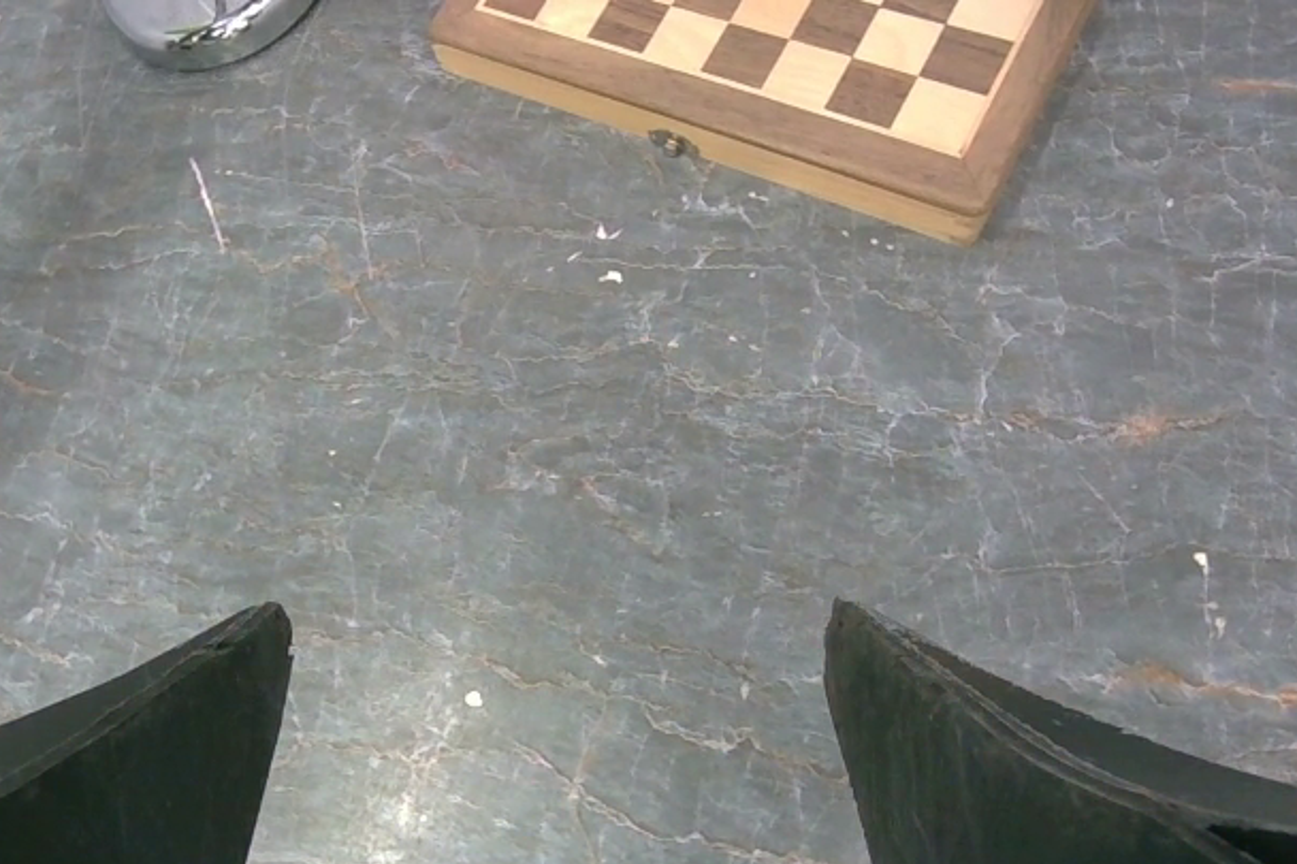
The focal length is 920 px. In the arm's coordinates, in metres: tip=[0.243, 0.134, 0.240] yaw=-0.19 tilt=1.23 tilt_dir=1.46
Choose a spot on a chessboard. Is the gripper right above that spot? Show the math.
Chessboard: at (869, 101)
Spot straight below the gripper: (675, 748)
Error right in the picture ≈ 0.099 m
Error up in the picture ≈ 0.274 m
Picture right, in the arm's axes = (cos(yaw), sin(yaw)) = (cos(-0.19), sin(-0.19)) = (0.982, -0.189)
Picture up, in the arm's axes = (-sin(yaw), cos(yaw)) = (0.189, 0.982)
Move = error right * picture right + error up * picture up = 0.099 * (0.982, -0.189) + 0.274 * (0.189, 0.982) = (0.149, 0.250) m
Goal = tip + move = (0.243, 0.134) + (0.149, 0.250) = (0.392, 0.384) m
Distance to move = sqrt(0.149^2 + 0.250^2) = 0.291 m
Lined up (within 0.02 m)? 0.291 >= 0.02, so no
